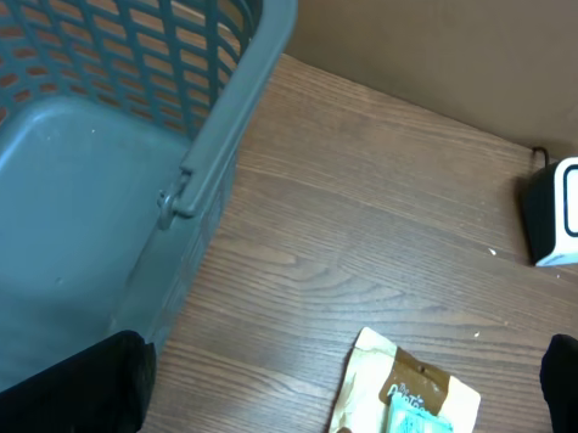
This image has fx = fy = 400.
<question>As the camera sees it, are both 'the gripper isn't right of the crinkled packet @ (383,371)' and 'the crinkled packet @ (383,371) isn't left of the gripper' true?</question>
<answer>yes</answer>
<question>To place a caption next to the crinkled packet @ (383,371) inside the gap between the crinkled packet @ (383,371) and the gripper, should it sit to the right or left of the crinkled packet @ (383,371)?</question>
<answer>left</answer>
